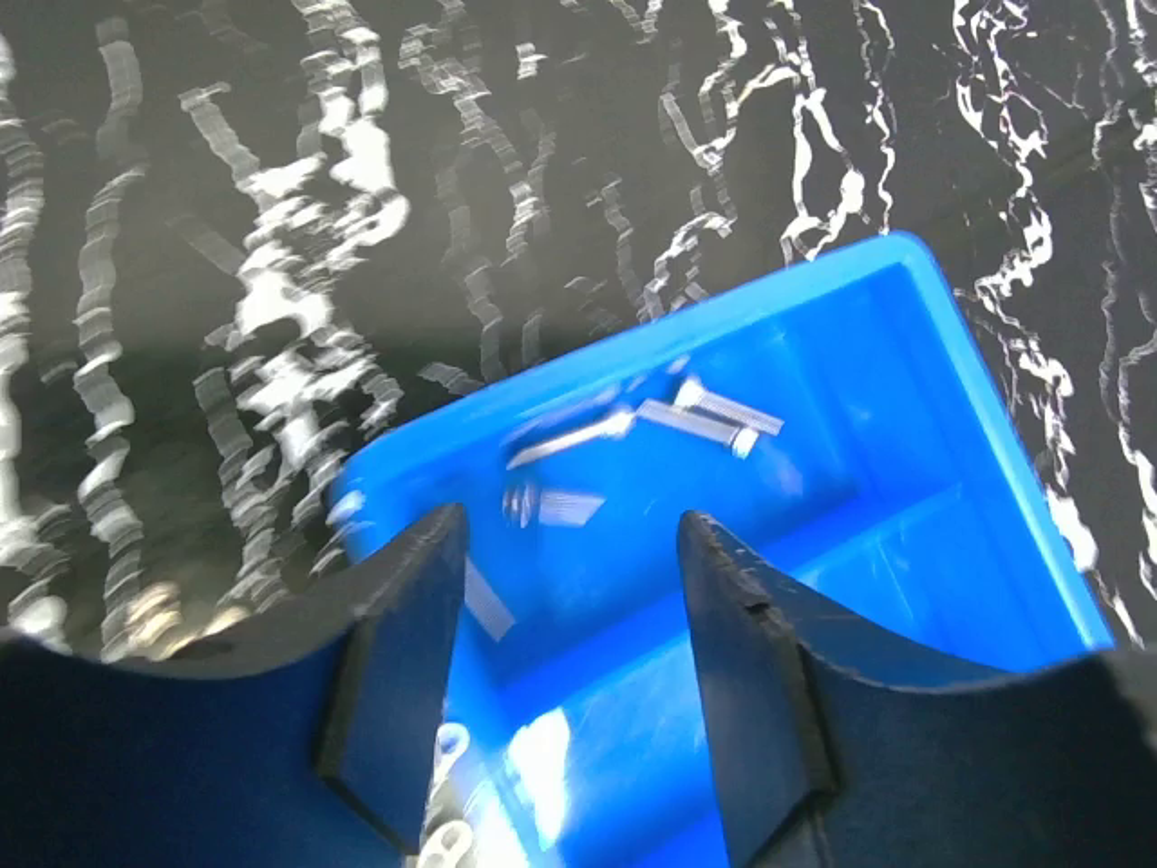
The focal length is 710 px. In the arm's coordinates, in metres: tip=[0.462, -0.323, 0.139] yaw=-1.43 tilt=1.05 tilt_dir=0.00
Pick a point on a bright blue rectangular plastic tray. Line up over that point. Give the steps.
Bright blue rectangular plastic tray: pixel (893, 496)
Spot straight below the gripper: (499, 545)
Error right in the picture ≈ 0.151 m
Error up in the picture ≈ 0.020 m
Picture right, in the arm's axes = (cos(yaw), sin(yaw)) = (cos(-1.43), sin(-1.43)) = (0.140, -0.990)
Picture up, in the arm's axes = (-sin(yaw), cos(yaw)) = (0.990, 0.140)
Move = error right × picture right + error up × picture up = 0.151 × (0.140, -0.990) + 0.020 × (0.990, 0.140) = (0.041, -0.147) m
New position = tip + move = (0.462, -0.323) + (0.041, -0.147) = (0.503, -0.470) m
Length of the move = √(0.041² + (-0.147)²) = 0.153 m
Lined up before the move (within 0.02 m)? 0.153 ≥ 0.02, so no
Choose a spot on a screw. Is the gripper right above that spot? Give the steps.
Screw: pixel (693, 396)
Spot straight below the gripper: (499, 545)
Error right in the picture ≈ 0.074 m
Error up in the picture ≈ 0.058 m
Picture right, in the arm's axes = (cos(yaw), sin(yaw)) = (cos(-1.43), sin(-1.43)) = (0.140, -0.990)
Picture up, in the arm's axes = (-sin(yaw), cos(yaw)) = (0.990, 0.140)
Move = error right × picture right + error up × picture up = 0.074 × (0.140, -0.990) + 0.058 × (0.990, 0.140) = (0.068, -0.065) m
New position = tip + move = (0.462, -0.323) + (0.068, -0.065) = (0.530, -0.388) m
Length of the move = √(0.068² + (-0.065)²) = 0.094 m
Lined up (within 0.02 m)? 0.094 ≥ 0.02, so no
